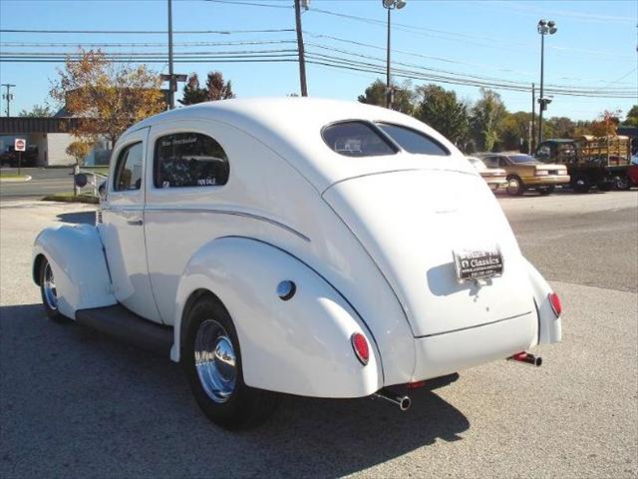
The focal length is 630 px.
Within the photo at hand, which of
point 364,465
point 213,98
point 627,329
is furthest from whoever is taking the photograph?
point 213,98

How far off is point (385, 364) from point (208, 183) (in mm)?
1767

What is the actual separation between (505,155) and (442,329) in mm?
24203

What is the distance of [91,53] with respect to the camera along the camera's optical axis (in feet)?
79.7

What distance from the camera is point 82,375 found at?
484 centimetres

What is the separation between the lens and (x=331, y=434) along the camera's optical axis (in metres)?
3.79

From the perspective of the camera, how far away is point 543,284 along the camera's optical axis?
159 inches

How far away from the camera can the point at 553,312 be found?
3.96 meters

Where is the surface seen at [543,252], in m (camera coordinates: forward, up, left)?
(10.91, -0.23, -3.86)

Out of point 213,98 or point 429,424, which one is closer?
point 429,424

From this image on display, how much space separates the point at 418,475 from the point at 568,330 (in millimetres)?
3354

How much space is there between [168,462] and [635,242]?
36.1 ft

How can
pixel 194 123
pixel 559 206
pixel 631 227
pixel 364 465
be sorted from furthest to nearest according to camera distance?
pixel 559 206
pixel 631 227
pixel 194 123
pixel 364 465

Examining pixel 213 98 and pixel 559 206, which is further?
pixel 213 98

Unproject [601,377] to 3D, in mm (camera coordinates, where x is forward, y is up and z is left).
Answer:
(4746, -1032, -2113)

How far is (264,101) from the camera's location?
13.9 feet

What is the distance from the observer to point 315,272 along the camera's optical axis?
3.43 meters

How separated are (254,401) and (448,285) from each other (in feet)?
4.21

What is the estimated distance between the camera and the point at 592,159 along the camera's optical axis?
1053 inches

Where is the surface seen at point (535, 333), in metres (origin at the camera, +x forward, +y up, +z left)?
(3.85, -0.57, -1.31)

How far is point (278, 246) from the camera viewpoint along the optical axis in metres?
3.64

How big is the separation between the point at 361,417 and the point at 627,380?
2118 mm

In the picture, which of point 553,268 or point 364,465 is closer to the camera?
point 364,465
